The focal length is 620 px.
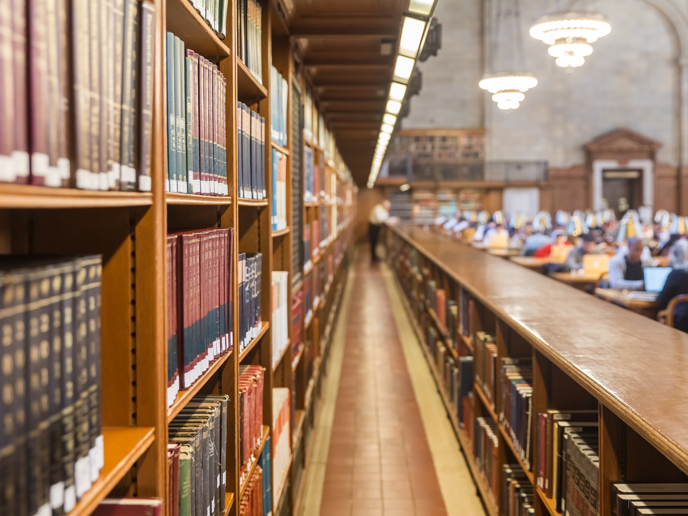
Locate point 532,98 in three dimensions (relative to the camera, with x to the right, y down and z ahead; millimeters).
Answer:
(6162, -5198, 20277)

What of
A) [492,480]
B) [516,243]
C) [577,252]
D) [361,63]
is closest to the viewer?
[492,480]

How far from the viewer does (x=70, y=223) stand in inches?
41.2

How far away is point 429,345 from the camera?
19.1 feet

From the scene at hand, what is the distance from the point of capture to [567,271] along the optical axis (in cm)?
729

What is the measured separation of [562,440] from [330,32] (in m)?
1.94

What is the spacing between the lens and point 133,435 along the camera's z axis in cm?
102

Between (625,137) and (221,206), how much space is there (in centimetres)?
2105

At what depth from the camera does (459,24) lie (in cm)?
2057

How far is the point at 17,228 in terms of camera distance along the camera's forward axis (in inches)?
42.4

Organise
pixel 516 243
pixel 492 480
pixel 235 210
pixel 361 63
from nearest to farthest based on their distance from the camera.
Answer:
1. pixel 235 210
2. pixel 492 480
3. pixel 361 63
4. pixel 516 243

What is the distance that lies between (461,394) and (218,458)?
93.3 inches

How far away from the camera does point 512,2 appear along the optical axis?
771 inches

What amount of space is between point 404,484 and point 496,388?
0.96 meters

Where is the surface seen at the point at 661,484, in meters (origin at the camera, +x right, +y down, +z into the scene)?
(0.74, 0.53, 1.45)

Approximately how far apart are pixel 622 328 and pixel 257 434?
1.28 m

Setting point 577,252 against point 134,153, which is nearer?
point 134,153

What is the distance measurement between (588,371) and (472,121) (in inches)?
802

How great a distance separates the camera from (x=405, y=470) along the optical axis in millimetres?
3502

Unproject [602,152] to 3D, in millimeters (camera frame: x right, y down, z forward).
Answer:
(8451, -3452, 20252)

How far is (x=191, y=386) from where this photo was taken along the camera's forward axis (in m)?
1.29

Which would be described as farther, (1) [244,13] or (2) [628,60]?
(2) [628,60]

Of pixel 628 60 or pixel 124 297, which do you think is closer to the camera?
pixel 124 297
